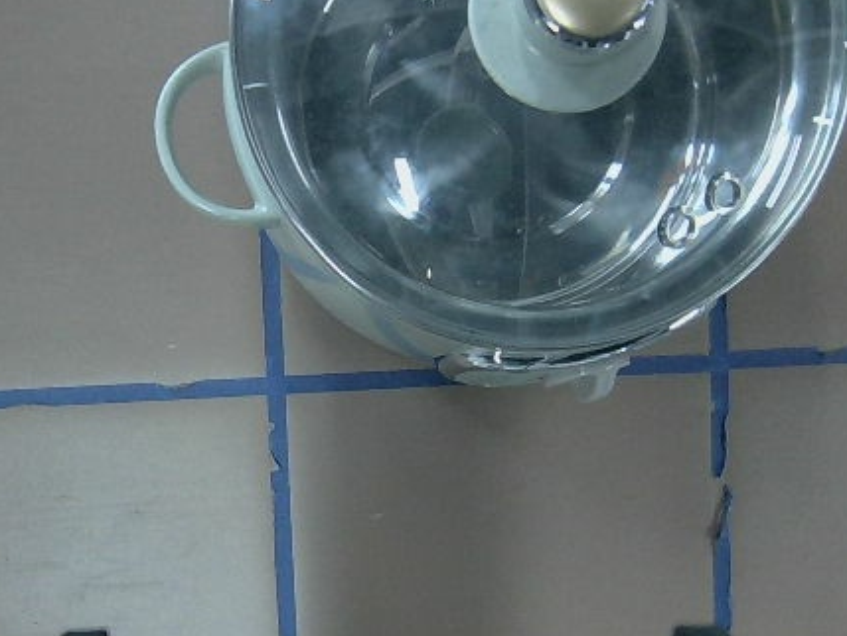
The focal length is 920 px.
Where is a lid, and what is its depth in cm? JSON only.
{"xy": [528, 228], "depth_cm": 43.0}
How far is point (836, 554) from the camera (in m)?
0.502
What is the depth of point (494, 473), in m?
0.497
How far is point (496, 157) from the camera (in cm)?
43.0
